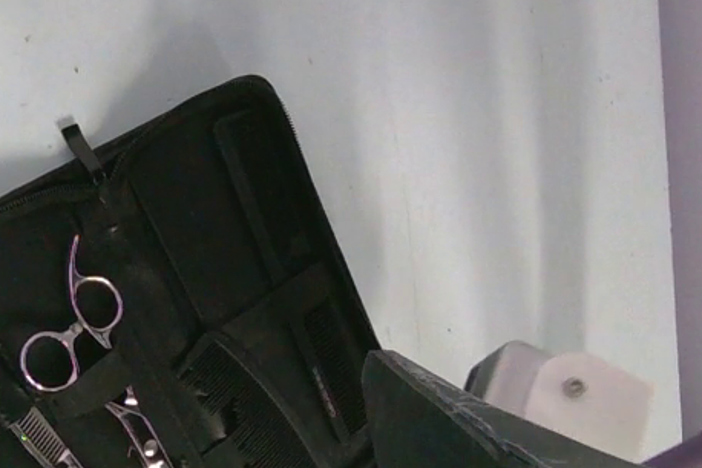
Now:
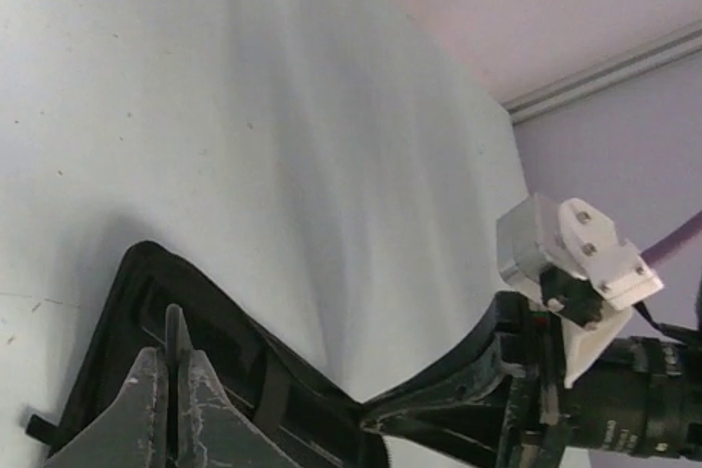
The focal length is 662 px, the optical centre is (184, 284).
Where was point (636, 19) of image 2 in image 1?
out of view
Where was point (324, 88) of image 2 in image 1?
out of view
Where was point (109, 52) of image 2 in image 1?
out of view
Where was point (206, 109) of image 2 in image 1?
out of view
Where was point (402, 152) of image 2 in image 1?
out of view
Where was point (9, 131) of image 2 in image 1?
out of view
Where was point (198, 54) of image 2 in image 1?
out of view
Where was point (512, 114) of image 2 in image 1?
out of view
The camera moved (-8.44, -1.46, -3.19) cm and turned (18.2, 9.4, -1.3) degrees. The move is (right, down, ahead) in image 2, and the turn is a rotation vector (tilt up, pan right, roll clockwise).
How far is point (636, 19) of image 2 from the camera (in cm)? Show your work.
Same point in image 1: out of view, so can't triangulate
Depth by eye ≈ 74.6 cm
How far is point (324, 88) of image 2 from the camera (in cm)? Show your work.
Same point in image 1: out of view, so can't triangulate
Depth by eye ≈ 51.7 cm
